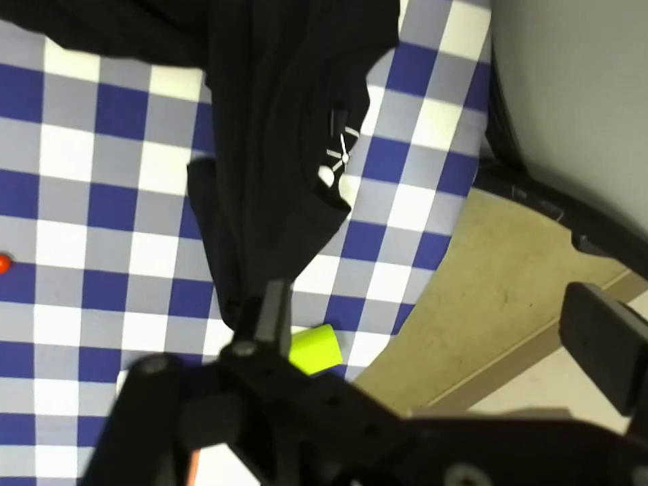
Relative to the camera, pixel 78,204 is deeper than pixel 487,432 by 14 inches.
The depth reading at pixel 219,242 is 18 inches.
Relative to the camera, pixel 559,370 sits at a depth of 59 inches.
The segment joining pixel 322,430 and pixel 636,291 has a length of 69 inches.
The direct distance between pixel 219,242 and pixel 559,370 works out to 54 inches.
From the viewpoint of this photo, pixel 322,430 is 3 inches away.
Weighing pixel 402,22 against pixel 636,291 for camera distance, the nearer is pixel 402,22.
